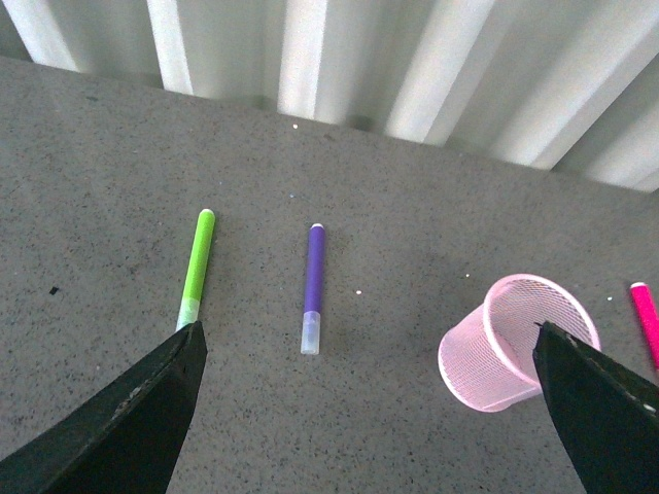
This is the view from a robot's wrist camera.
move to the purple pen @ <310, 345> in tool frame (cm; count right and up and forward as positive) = -2.5, -17.3, 18.5
